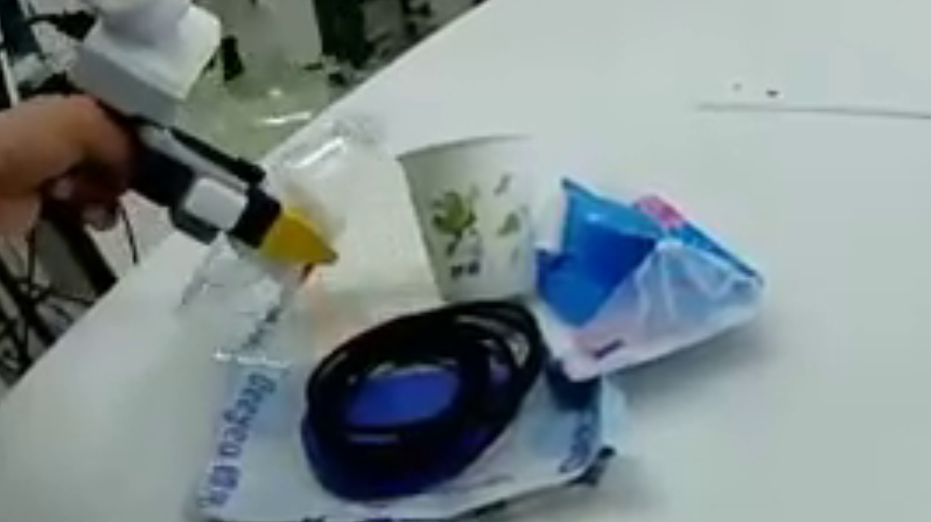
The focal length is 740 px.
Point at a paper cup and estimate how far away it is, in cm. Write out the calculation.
Pixel: (470, 187)
Endpoints: (462, 140), (488, 296)
Apparent span = √((488 − 462)² + (296 − 140)²) = 158 px
Real span ≈ 7.7 cm
Distance from the camera = focal length × real span / apparent span = 740 × 7.7 / 158 = 36.1 cm
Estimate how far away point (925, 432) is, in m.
0.260
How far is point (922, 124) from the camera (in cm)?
43.6
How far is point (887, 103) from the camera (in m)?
0.470
